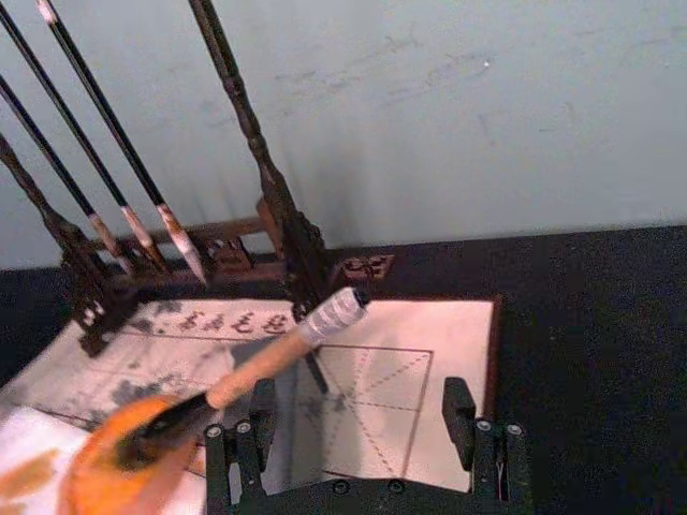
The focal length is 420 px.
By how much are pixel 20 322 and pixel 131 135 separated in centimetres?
31.6

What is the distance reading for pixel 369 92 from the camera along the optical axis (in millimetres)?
353

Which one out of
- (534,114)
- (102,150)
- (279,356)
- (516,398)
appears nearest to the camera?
(279,356)

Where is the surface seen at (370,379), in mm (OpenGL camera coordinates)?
(21, -86, -300)

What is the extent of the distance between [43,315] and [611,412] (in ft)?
2.08

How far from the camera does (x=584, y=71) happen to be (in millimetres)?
296

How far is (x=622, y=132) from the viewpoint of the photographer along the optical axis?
1.022ft

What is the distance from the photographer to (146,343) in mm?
425

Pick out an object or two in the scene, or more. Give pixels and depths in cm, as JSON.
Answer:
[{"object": "brush", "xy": [267, 359], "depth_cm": 21.3}]

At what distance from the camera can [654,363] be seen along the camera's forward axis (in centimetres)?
24.6

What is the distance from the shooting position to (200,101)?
0.42 meters

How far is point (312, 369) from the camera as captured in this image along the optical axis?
0.922ft

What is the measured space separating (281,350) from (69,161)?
473 mm

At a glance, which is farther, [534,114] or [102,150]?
[102,150]

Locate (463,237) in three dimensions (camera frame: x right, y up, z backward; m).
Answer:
(0.119, 0.020, -0.413)

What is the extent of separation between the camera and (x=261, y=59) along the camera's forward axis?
1.205 ft

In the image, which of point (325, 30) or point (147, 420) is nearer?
point (147, 420)

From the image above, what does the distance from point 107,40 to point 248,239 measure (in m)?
0.24
